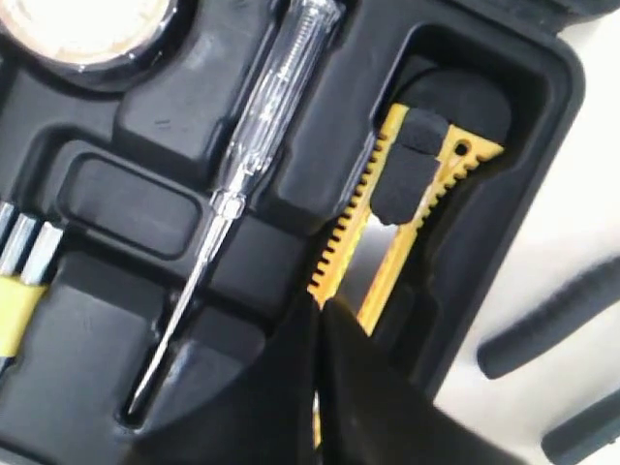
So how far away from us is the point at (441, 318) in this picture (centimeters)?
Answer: 14.9 centimeters
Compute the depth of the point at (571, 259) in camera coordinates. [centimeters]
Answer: 17.1 centimeters
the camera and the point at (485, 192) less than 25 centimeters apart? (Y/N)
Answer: Y
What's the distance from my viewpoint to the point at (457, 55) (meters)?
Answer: 0.149 meters
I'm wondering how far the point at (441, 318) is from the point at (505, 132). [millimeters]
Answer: 62 millimeters
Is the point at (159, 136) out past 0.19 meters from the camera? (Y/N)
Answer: N
